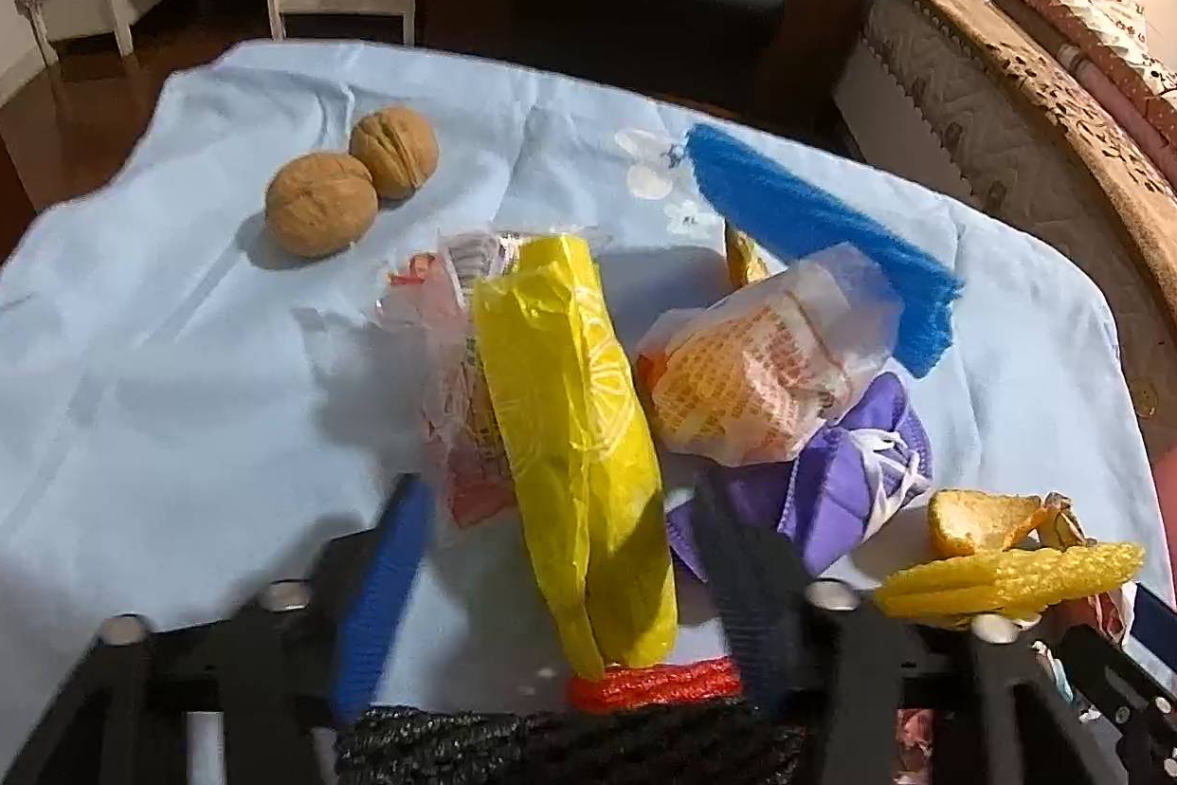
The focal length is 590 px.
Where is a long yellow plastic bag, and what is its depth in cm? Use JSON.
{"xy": [570, 416], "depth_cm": 11.3}
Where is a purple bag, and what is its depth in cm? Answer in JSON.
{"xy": [860, 467], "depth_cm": 14.1}
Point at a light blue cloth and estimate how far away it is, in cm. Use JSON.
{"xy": [170, 408], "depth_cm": 14.5}
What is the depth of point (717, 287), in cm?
20.5
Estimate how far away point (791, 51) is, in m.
1.060
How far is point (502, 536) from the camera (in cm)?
14.4
